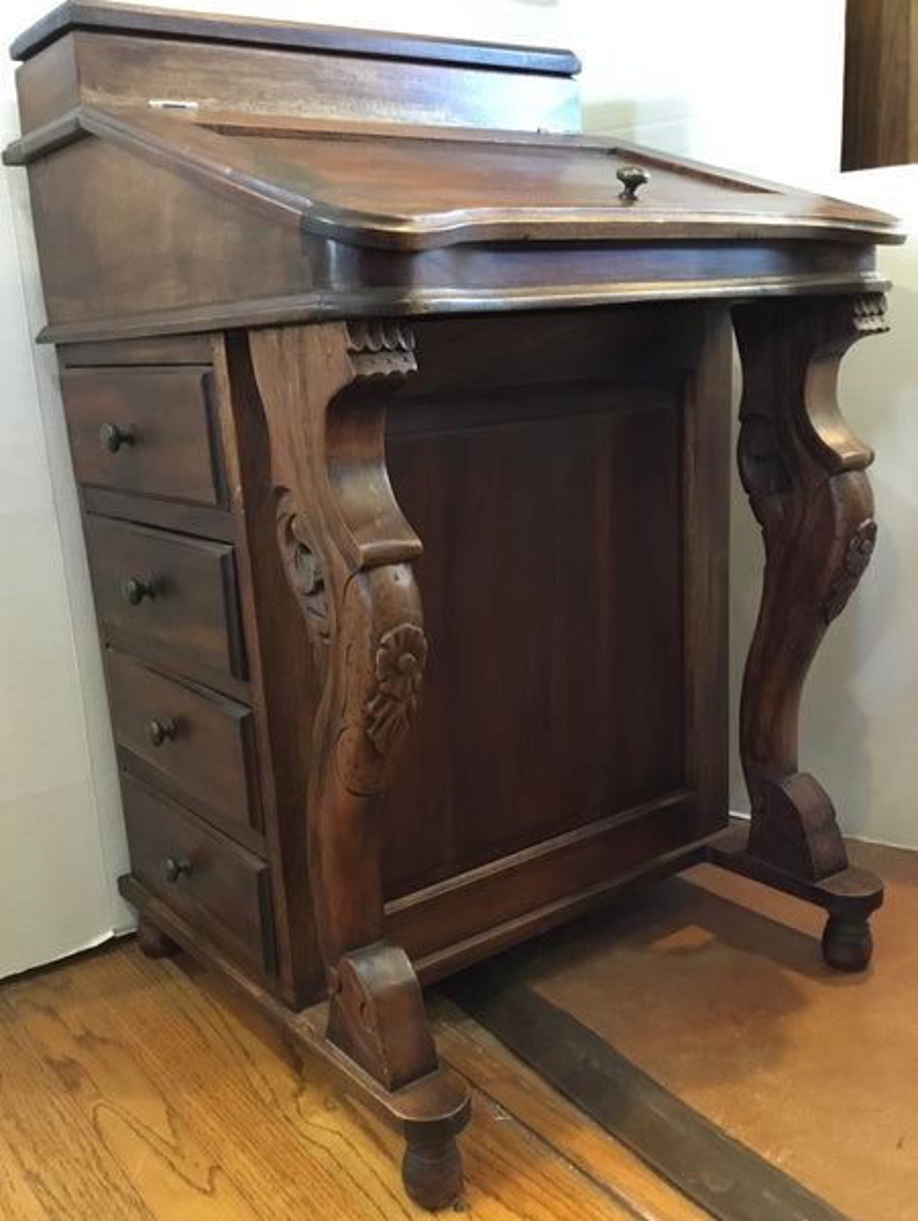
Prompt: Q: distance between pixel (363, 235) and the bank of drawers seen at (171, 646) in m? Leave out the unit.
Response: 0.43

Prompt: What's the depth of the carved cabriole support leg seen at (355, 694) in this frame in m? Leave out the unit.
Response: 1.16

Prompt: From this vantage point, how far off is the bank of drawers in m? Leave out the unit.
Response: 1.38

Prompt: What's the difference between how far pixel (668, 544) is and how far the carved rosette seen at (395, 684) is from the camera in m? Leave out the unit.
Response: 0.35

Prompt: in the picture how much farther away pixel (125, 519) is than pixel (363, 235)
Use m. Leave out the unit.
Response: 0.35

